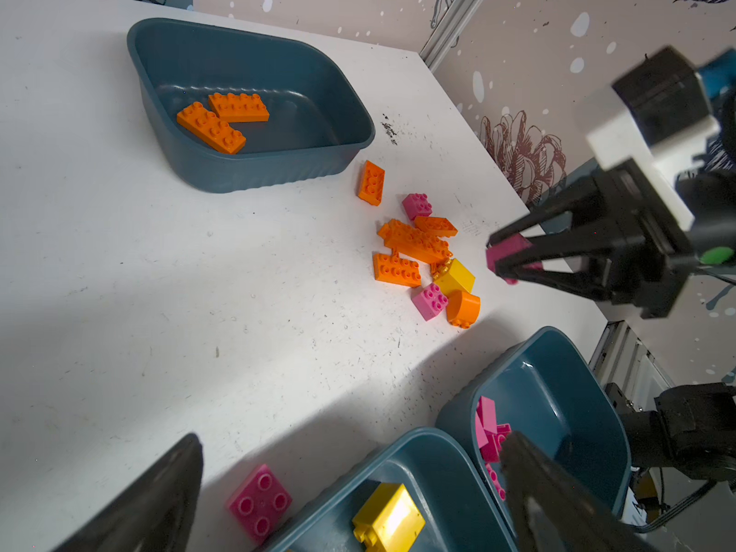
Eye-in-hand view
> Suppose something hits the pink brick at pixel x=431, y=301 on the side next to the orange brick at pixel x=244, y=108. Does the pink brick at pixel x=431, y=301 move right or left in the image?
Right
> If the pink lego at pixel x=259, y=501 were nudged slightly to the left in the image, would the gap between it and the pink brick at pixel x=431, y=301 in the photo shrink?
No
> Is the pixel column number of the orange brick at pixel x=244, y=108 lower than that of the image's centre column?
Yes
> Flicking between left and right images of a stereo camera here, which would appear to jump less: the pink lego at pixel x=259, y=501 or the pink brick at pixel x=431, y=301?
The pink brick
